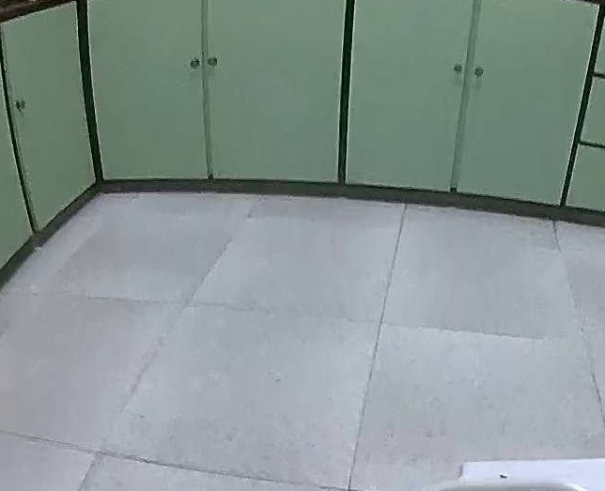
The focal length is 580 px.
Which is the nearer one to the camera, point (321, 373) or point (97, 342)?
point (321, 373)

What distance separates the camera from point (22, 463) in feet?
3.348

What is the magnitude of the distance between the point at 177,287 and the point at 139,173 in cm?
76.6

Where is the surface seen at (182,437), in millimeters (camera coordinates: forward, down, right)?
(1066, 356, -244)

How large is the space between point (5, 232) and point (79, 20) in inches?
30.96

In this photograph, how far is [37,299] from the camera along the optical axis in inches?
60.89

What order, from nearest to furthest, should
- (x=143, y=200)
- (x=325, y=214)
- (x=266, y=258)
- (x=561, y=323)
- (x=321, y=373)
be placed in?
(x=321, y=373) < (x=561, y=323) < (x=266, y=258) < (x=325, y=214) < (x=143, y=200)

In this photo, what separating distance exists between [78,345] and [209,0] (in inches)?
44.45

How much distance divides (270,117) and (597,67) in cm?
105.3

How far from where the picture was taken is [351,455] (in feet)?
3.282

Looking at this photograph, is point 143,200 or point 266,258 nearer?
point 266,258

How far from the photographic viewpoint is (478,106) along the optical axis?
172.4 cm

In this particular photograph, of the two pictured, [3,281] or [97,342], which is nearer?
[97,342]

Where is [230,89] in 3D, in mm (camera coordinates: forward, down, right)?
(1896, -527, -257)

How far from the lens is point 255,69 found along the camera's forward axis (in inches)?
72.70

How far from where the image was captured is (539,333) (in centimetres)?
129.2

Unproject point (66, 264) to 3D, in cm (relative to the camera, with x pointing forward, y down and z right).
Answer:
(170.6, 2.5, -74.3)

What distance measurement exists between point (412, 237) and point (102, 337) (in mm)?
931

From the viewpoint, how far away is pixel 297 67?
5.945 feet

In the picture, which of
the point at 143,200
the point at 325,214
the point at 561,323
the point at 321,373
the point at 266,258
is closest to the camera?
the point at 321,373

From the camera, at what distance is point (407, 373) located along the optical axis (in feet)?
3.904

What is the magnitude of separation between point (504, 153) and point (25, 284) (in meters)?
1.543

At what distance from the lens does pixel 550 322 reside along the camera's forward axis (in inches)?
52.16
